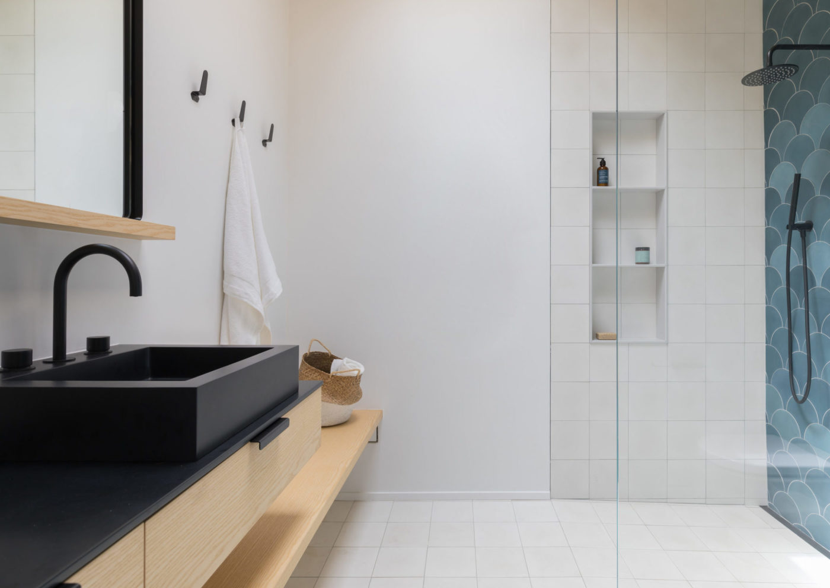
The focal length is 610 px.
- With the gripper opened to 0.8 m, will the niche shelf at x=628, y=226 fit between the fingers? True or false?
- True
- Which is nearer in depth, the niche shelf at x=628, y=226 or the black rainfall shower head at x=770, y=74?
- Going with the black rainfall shower head.
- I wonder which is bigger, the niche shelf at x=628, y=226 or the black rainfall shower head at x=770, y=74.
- Larger one: the niche shelf.
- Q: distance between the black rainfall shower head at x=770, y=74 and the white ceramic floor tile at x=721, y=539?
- Around 1.78 m.
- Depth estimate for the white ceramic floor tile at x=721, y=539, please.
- Its depth is about 2.41 m.
